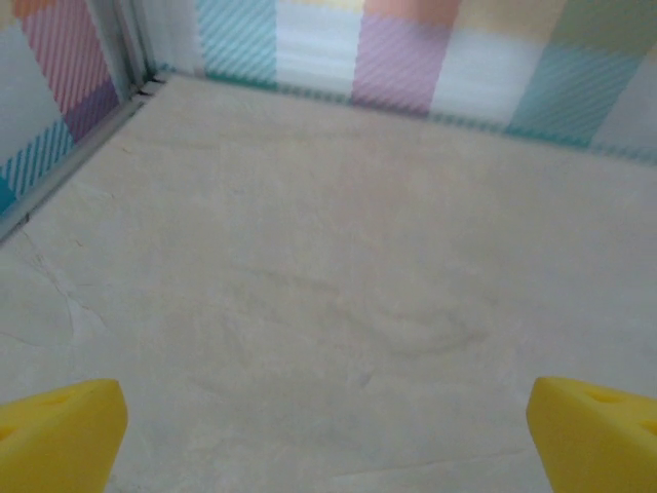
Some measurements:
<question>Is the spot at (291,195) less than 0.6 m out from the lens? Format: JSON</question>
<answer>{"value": true}</answer>
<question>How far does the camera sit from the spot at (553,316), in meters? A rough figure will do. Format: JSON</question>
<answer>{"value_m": 0.27}</answer>
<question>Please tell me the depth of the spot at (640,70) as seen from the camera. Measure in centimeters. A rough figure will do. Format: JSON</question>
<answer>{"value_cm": 37}</answer>
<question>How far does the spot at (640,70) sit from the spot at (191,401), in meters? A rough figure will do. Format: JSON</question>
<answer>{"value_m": 0.47}</answer>
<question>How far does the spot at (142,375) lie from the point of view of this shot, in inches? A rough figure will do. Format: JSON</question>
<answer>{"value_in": 9}</answer>
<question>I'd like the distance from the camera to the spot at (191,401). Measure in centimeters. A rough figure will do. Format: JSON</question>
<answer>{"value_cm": 21}</answer>
